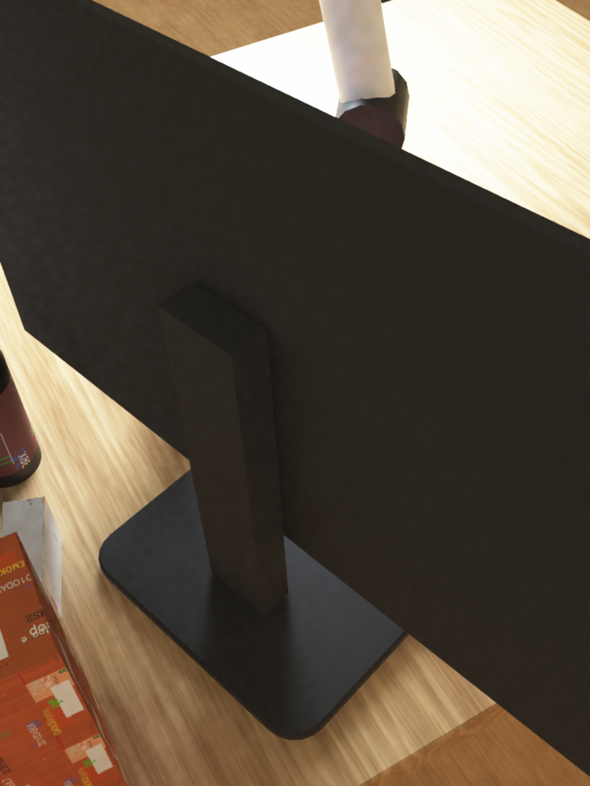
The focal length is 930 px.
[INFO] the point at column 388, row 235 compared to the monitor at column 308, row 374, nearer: the point at column 388, row 235
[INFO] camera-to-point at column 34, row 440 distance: 76.0 cm
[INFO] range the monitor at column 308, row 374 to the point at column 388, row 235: 12.3 cm
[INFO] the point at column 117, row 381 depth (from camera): 67.4 cm
